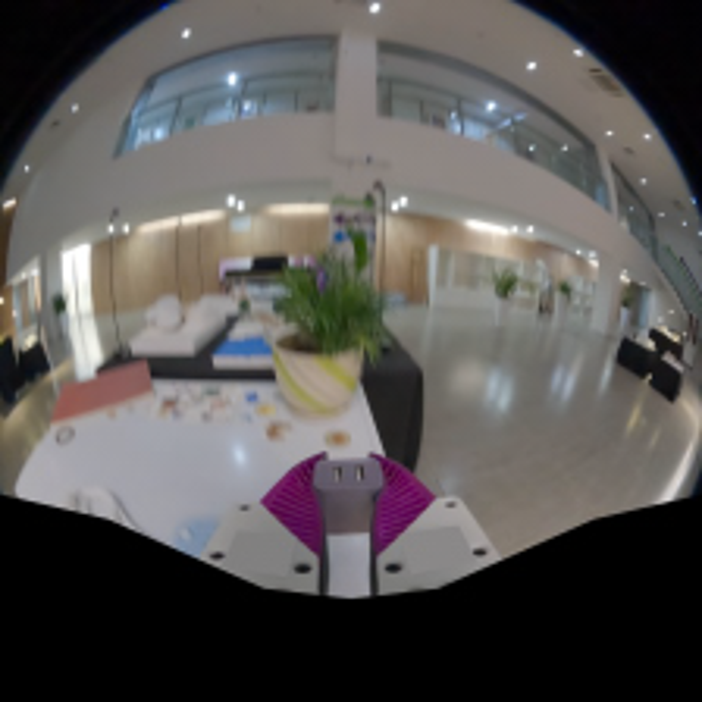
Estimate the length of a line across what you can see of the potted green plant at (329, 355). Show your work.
Actual size: about 30.3 cm
Edge pixels: (329, 252), (329, 412)
Size in the image = 412 - 252 = 160 px
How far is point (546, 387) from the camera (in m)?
2.327
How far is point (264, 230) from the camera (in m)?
4.744
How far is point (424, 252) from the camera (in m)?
5.237
